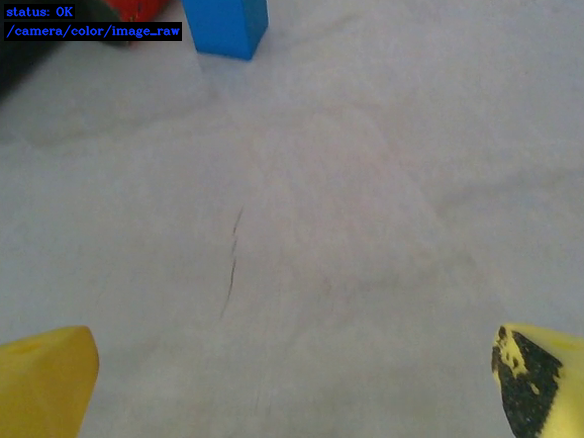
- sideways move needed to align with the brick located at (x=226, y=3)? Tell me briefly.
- Just about 3.0 centimeters left.
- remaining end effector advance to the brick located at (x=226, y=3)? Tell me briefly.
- Still 13.6 centimeters.
